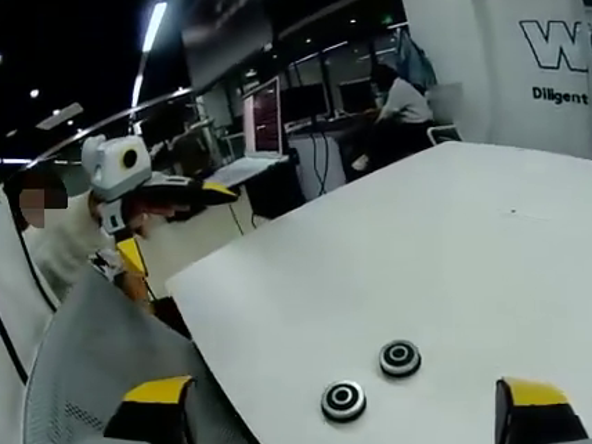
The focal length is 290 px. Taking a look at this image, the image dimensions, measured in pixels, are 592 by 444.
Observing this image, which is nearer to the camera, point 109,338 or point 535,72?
point 109,338

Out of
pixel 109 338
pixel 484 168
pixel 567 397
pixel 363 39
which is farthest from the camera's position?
pixel 363 39

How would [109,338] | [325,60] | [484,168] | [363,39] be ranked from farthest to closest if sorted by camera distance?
[325,60] > [363,39] > [484,168] > [109,338]

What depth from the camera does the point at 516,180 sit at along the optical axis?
0.598 metres

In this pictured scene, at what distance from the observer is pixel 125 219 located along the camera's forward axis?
31.7 cm

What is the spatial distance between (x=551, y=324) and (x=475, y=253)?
18.3 cm

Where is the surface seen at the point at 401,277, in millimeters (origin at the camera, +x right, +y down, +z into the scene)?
(153, 80, 401)

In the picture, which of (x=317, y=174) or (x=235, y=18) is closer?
(x=235, y=18)

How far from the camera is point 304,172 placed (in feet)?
8.460

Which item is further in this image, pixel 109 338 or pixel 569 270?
pixel 569 270

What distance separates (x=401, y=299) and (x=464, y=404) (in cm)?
17.4

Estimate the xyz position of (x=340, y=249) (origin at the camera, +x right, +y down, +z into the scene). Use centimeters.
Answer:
(8.0, 4.9, 51.9)

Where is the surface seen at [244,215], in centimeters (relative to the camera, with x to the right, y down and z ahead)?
(-57.0, -8.0, 318.2)

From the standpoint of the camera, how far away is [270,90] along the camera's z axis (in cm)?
82.4

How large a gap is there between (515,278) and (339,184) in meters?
2.110

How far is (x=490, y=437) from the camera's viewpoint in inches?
6.09

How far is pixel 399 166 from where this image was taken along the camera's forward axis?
36.10 inches

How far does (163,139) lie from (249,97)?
322.1 cm

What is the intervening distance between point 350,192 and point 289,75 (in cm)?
448.5

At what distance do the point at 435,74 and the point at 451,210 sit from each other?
2.292 metres

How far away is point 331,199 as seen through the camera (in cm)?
77.3

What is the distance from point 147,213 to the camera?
0.362 m

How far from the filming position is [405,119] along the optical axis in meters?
1.985
